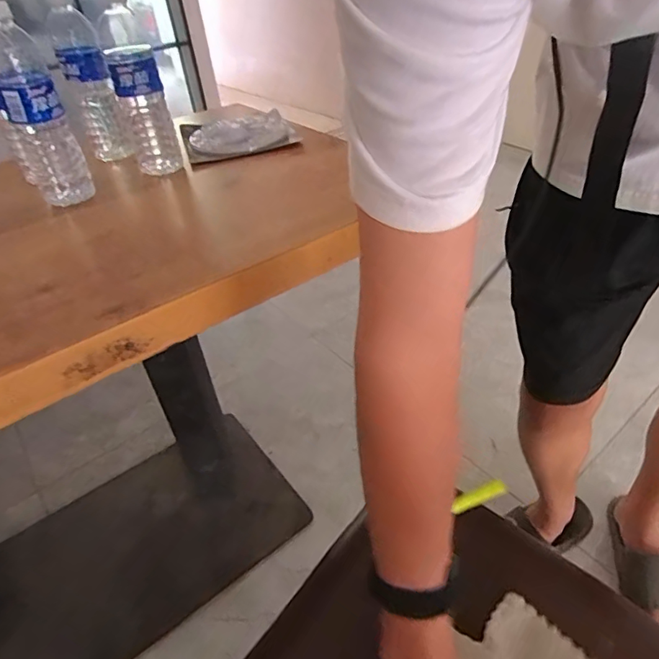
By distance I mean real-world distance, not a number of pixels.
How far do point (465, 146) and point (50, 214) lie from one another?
22.18 inches

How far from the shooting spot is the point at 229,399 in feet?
4.24

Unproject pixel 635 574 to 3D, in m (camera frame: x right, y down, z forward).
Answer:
(0.539, 0.431, 0.832)

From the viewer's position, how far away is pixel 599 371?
21.60 inches

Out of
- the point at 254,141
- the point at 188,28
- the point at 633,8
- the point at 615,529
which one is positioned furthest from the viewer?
the point at 188,28

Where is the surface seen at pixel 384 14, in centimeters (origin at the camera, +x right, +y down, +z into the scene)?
(2.3, -13.3, 19.6)

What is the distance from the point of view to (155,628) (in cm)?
86.6

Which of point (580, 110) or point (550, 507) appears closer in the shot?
point (580, 110)

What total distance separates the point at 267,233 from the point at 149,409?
2.869ft

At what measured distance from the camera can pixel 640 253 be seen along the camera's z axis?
0.46 m

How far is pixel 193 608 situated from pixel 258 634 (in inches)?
5.08

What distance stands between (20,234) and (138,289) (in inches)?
9.18

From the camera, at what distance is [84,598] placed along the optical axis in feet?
2.97

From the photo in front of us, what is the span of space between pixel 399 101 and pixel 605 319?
408mm

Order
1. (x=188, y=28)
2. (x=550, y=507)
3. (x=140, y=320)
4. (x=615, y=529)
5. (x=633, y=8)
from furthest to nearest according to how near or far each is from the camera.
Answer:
(x=188, y=28) > (x=615, y=529) > (x=550, y=507) > (x=140, y=320) > (x=633, y=8)

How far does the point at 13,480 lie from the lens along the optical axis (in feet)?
3.42

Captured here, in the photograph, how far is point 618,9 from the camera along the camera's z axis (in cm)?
21.5

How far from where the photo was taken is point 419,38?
197mm

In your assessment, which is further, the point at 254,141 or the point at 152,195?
the point at 254,141

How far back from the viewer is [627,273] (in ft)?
1.55

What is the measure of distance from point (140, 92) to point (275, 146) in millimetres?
204

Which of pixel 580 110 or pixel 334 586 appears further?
pixel 334 586

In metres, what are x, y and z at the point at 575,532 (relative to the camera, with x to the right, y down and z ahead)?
(0.481, 0.396, 0.925)
